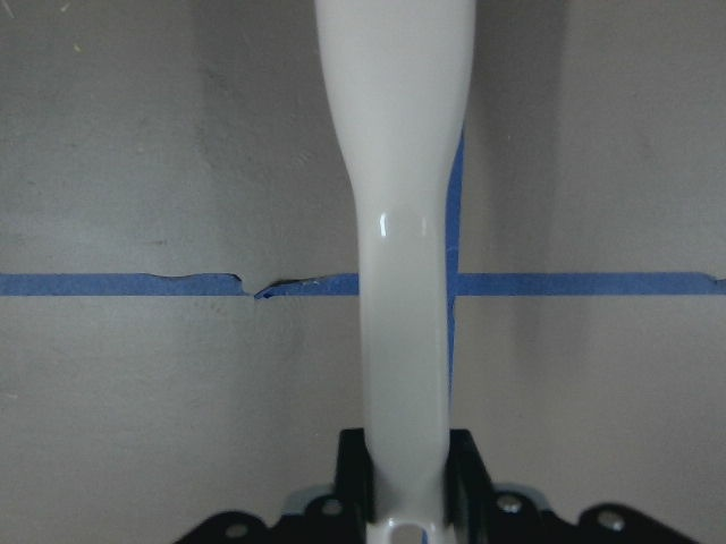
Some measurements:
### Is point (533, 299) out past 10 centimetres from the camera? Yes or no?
Yes

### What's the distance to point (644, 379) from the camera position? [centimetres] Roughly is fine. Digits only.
23

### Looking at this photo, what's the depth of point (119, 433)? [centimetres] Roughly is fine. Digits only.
25

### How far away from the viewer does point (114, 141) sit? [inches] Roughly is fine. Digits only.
8

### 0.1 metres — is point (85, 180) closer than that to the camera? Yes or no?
No

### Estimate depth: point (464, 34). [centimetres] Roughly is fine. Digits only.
13

